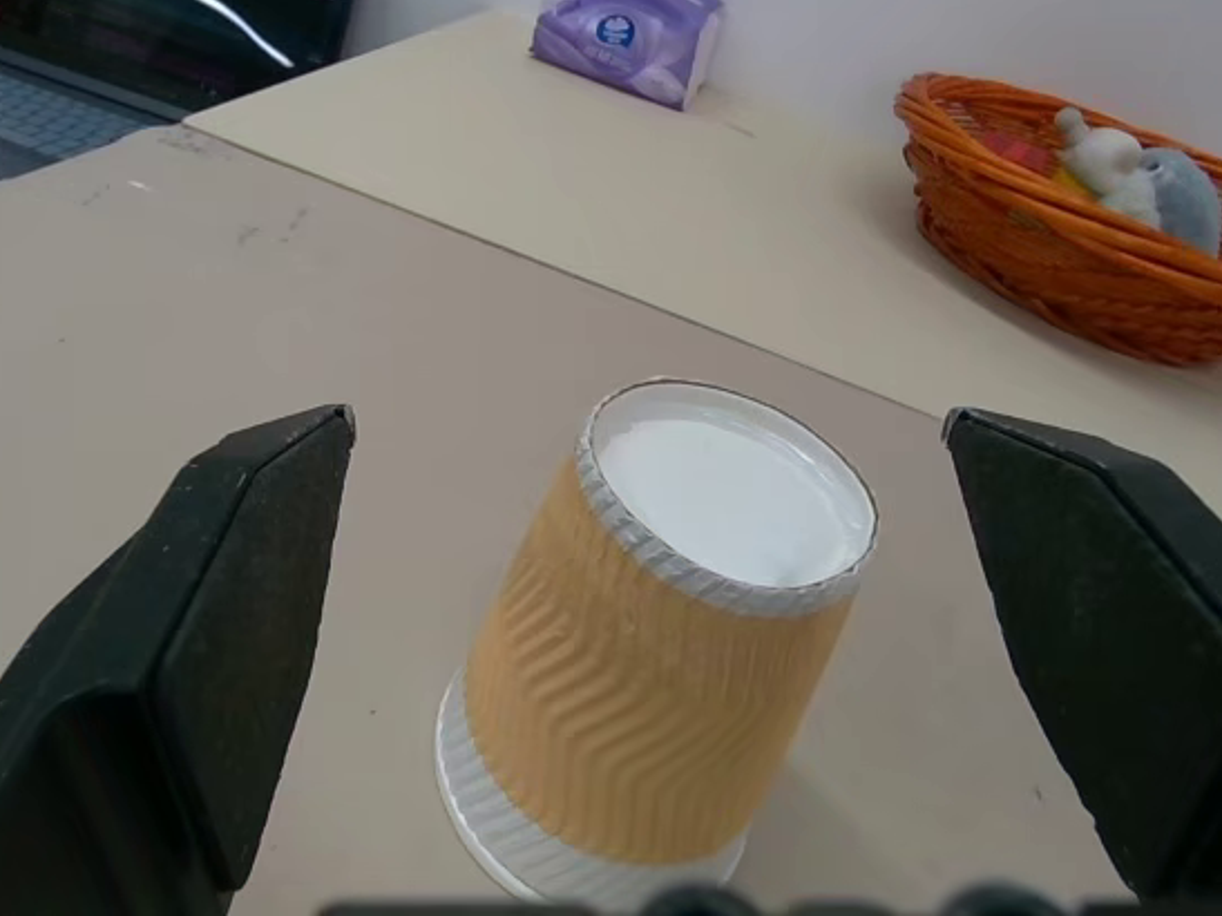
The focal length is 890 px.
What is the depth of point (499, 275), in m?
0.360
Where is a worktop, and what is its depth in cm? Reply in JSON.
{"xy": [128, 358], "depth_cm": 25.4}
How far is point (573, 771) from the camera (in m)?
0.162
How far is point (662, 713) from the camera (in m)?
0.154
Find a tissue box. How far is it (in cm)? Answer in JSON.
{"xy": [631, 25], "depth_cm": 62.5}
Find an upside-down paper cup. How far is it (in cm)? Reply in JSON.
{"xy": [664, 680], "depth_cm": 15.1}
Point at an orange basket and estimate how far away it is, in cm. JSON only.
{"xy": [1102, 244], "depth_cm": 42.6}
